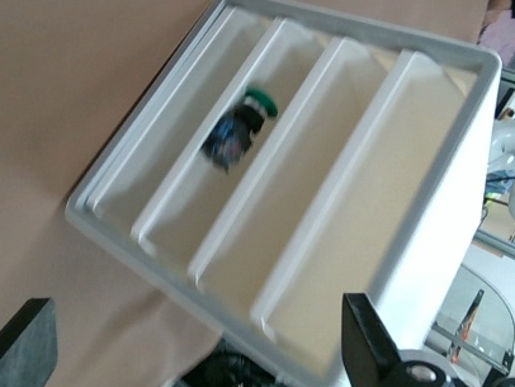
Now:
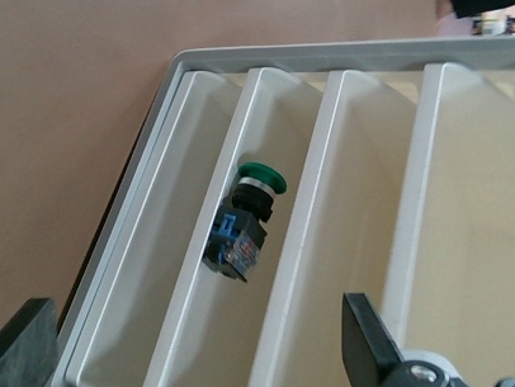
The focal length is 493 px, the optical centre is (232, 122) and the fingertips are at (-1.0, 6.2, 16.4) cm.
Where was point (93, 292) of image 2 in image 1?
[117, 151]
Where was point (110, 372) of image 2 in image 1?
[118, 207]
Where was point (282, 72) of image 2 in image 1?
[299, 27]
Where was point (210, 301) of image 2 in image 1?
[199, 178]
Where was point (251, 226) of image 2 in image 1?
[242, 134]
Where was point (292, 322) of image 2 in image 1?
[250, 208]
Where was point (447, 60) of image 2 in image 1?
[418, 50]
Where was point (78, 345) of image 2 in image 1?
[99, 183]
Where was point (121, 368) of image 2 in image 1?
[125, 207]
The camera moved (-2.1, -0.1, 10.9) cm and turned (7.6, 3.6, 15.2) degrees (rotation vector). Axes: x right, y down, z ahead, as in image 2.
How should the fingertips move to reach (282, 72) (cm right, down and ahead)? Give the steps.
Match in image 1: (299, 27)
Lens distortion: small
Without the rotation = (299, 27) rotated by (-7.6, -3.6, -15.2) degrees = (249, 83)
Parallax in x = 249 - 282 = -33 px
Pixels from centre = 249 - 232 = 17 px
Depth = (focal length * move right - pixels from centre * move ahead) / parallax = (493 * (-2.1) - 17 * 10.9) / (-33) = (-1035.3 - 185.3) / (-33) = -1220.6 / (-33) = 37.0 cm
Right of the camera = (x - centre x) * depth / focal length = (282 - 232) * 37.0 / 493 = 3.8 cm
Down from the camera = (y - centre y) * depth / focal length = (72 - 122) * 37.0 / 493 = -3.8 cm
From the fingertips = (right, down, depth) - fingertips = (3.8, -3.8, 37.0) - (-1.0, 6.2, 16.4) = (4.8, -10.0, 20.6) cm
Between the fingers? no
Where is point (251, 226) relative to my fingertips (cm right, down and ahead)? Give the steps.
Match in image 1: (242, 134)
Lens distortion: small
Without the rotation = (242, 134) rotated by (-7.6, -3.6, -15.2) degrees = (223, 200)
Parallax in x = 223 - 251 = -28 px
Pixels from centre = 223 - 232 = -9 px
Depth = (focal length * move right - pixels from centre * move ahead) / parallax = (493 * (-2.1) - (-9) * 10.9) / (-28) = (-1035.3 - (-98.1)) / (-28) = -937.2 / (-28) = 33.5 cm
Right of the camera = (x - centre x) * depth / focal length = (251 - 232) * 33.5 / 493 = 1.3 cm
Down from the camera = (y - centre y) * depth / focal length = (226 - 122) * 33.5 / 493 = 7.1 cm
From the fingertips = (right, down, depth) - fingertips = (1.3, 7.1, 33.5) - (-1.0, 6.2, 16.4) = (2.3, 0.9, 17.1) cm
Between the fingers? no
